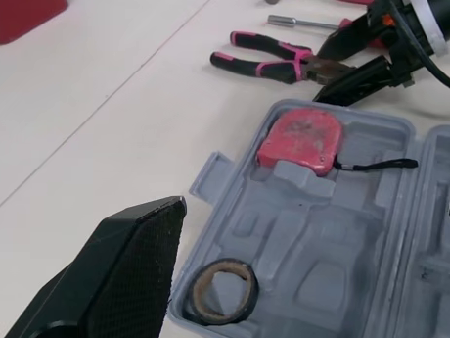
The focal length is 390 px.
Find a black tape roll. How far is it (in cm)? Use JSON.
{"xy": [205, 316], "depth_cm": 23.1}
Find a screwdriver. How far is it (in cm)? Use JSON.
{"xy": [282, 21], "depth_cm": 43.8}
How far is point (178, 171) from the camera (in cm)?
32.3
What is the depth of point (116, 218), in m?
0.08
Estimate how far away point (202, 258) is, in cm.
25.5
